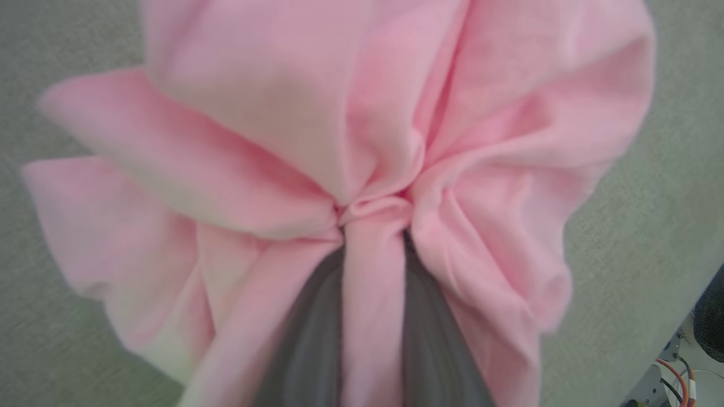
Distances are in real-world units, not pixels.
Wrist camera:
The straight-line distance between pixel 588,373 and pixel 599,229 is 7cm.
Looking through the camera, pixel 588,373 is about 12cm away.
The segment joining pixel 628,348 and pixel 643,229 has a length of 6cm.
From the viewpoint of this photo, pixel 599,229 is 12cm away.
